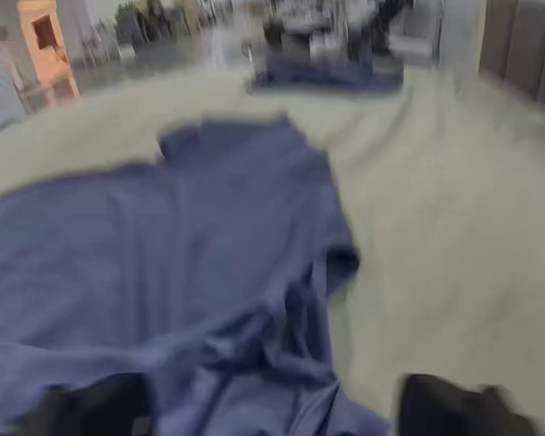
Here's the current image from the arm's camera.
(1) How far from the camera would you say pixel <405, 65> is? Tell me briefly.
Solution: Approximately 0.608 m.
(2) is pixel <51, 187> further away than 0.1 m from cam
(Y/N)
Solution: Y
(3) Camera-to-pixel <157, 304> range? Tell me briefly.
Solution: Close to 0.191 m.
